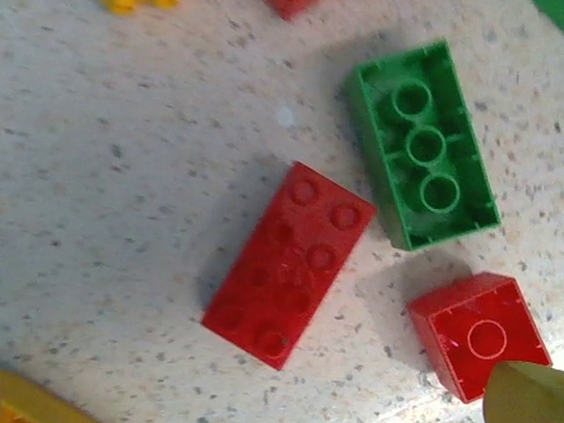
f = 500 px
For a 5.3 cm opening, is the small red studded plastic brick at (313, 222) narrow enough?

Yes

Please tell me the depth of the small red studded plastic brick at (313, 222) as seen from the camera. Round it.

About 16 cm

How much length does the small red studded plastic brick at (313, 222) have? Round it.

About 6 cm

